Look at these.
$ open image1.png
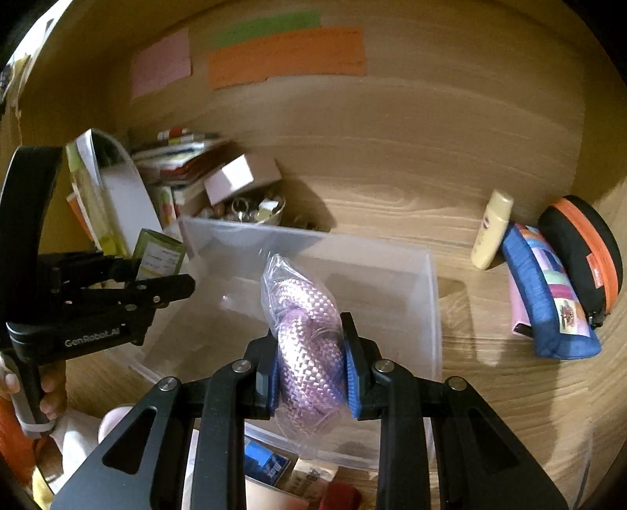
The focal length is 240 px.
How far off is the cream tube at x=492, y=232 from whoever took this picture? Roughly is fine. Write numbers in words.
Two hundred twenty-three millimetres
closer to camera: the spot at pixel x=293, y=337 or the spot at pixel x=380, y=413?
The spot at pixel x=380, y=413
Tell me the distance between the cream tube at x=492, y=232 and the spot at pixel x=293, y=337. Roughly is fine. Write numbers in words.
Two hundred sixty-five millimetres
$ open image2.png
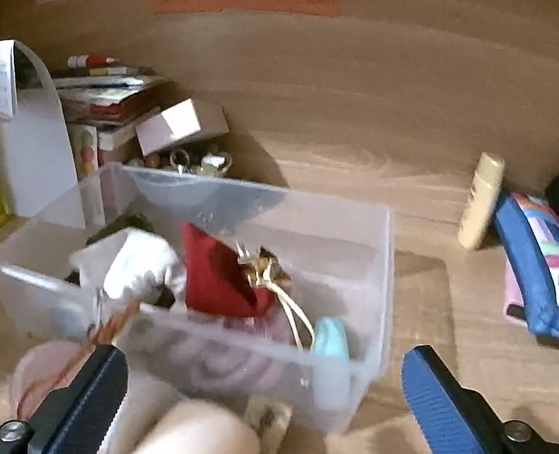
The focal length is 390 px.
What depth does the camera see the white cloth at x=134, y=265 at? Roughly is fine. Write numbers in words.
Two hundred forty-one millimetres
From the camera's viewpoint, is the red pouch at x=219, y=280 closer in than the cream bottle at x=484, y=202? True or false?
True
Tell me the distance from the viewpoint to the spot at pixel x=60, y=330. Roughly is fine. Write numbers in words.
Two hundred twenty-nine millimetres
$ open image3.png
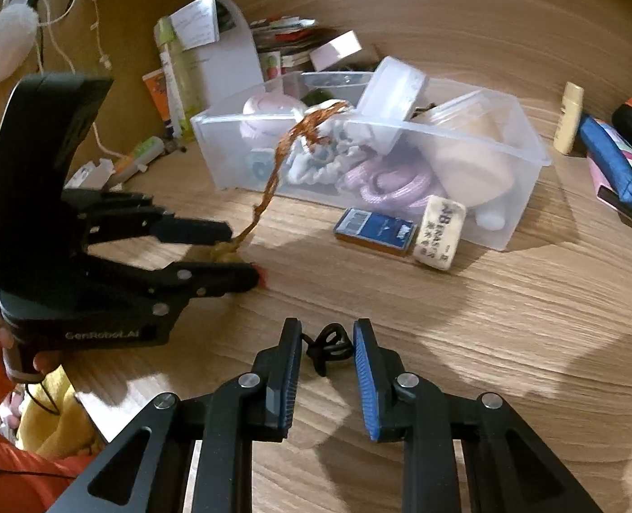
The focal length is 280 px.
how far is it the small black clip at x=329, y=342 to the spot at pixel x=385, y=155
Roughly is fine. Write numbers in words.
One hundred eight millimetres
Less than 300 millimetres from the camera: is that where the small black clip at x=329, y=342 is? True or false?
True
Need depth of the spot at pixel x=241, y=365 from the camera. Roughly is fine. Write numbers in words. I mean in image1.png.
Seventy-nine millimetres
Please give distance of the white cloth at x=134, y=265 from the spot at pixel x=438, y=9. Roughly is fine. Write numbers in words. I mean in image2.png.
Three hundred fifty-two millimetres
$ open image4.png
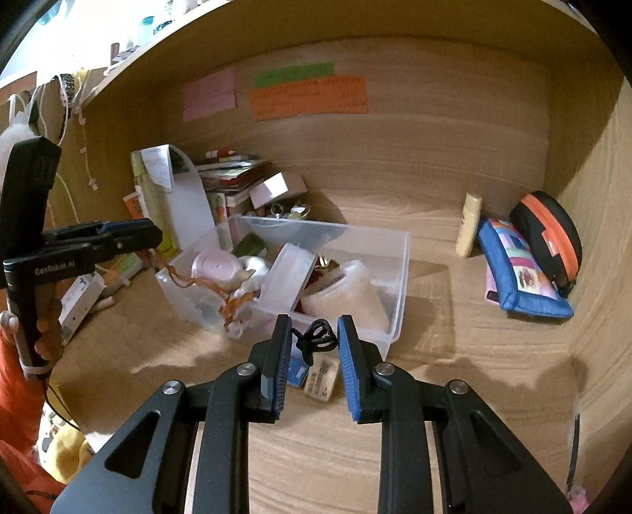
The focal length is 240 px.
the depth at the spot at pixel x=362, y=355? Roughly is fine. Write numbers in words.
Eighty-four millimetres
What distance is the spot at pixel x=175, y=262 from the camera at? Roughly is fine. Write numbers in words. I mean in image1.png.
One hundred sixty-one millimetres
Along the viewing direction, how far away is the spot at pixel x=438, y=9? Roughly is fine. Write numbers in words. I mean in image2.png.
Three hundred fifteen millimetres
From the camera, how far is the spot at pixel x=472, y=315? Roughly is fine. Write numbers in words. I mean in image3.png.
One hundred thirty-one millimetres
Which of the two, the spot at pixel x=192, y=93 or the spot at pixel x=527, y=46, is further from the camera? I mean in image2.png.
The spot at pixel x=192, y=93
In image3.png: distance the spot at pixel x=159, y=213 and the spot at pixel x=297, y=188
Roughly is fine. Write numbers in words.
One hundred five millimetres
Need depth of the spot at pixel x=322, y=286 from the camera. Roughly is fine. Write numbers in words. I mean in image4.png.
Two hundred sixteen millimetres
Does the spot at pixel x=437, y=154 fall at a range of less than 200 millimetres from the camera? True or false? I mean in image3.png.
True
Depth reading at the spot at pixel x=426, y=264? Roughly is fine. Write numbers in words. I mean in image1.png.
One hundred seventy-four millimetres
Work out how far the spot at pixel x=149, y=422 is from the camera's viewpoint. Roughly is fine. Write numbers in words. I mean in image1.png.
Forty-nine millimetres
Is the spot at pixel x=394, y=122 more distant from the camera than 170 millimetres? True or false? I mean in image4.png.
True
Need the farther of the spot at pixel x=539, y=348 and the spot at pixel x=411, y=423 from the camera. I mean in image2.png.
The spot at pixel x=539, y=348
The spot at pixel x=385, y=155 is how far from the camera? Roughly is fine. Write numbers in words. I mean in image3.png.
One hundred fifty-one millimetres
